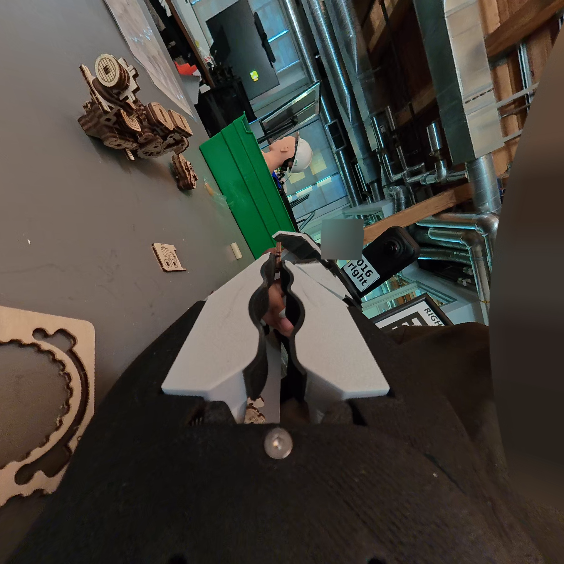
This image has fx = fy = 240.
<question>Distance from camera to the green bin at pixel <244, 189>: does it exceed 320 millimeters? Reply YES or NO.</question>
<answer>YES</answer>
<question>Tell me the distance from the viewpoint to the point at <231, 63>.</question>
<answer>4395 millimeters</answer>
<question>For this image, determine the depth of the cut-out wooden sheet at pixel <45, 397>.</question>
<answer>78 millimeters</answer>
